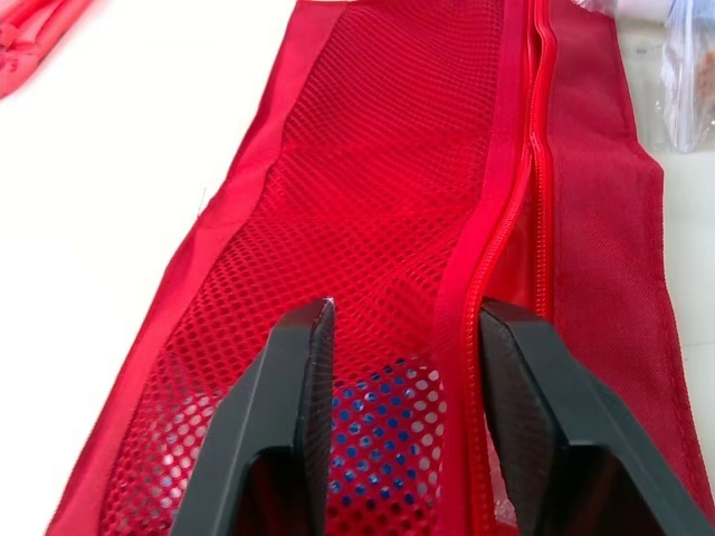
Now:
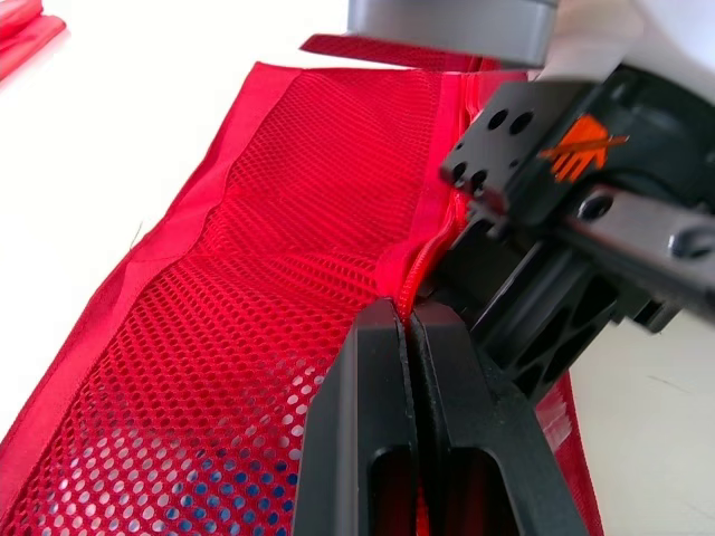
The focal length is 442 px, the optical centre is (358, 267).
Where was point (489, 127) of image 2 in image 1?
moved
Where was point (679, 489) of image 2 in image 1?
out of view
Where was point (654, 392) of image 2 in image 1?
out of view
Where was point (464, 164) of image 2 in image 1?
moved
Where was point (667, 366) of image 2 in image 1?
out of view
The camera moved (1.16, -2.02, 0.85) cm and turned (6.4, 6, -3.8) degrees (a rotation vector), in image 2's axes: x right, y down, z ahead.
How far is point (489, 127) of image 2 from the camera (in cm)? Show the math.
In image 1: it moved, so can't triangulate
Depth ≈ 10.3 cm
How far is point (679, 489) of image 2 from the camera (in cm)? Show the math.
In image 1: out of view, so can't triangulate
Depth ≈ 12.2 cm
